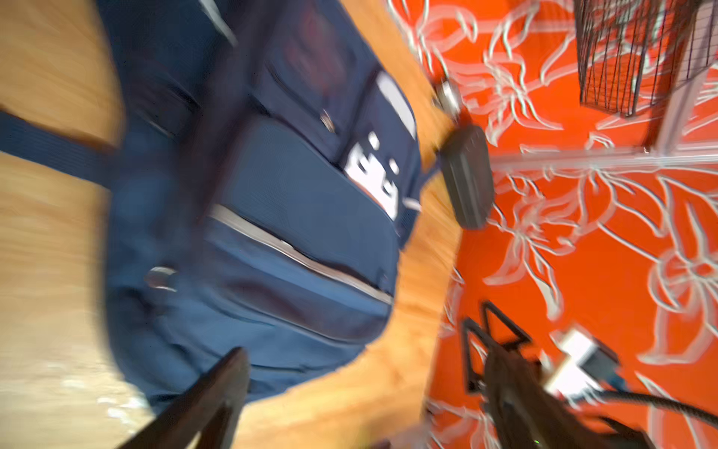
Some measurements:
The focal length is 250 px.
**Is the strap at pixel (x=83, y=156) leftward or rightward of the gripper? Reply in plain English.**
The strap at pixel (x=83, y=156)? left.

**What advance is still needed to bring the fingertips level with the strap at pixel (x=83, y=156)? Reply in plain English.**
The strap at pixel (x=83, y=156) is 13.7 cm ahead.

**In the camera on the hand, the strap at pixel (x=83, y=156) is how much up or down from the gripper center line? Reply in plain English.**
Around 3.9 cm up, I think.

